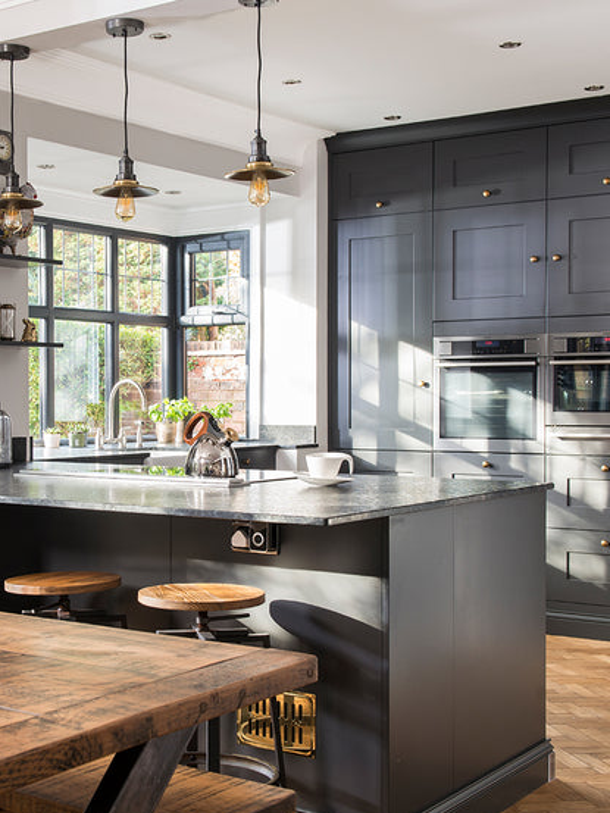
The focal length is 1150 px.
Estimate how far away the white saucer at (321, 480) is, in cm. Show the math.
Edge pixels: (296, 476), (353, 480)
Actual size ≈ 18.6 cm
Size in pixels = √((353 − 296)² + (480 − 476)²) = 57 px
Distance = focal length × actual size ÷ size in pixels = 1150 × 18.6 ÷ 57 = 375.3 cm
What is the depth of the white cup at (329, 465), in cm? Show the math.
Edge pixels: (306, 465), (353, 465)
Actual size ≈ 15.4 cm
Size in pixels = 353 − 306 = 47 px
Distance = focal length × actual size ÷ size in pixels = 1150 × 15.4 ÷ 47 = 376.8 cm
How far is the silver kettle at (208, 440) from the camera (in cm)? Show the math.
Edge pixels: (206, 411), (206, 478)
Actual size ≈ 23.0 cm
Size in pixels = 478 − 411 = 67 px
Distance = focal length × actual size ÷ size in pixels = 1150 × 23.0 ÷ 67 = 394.8 cm
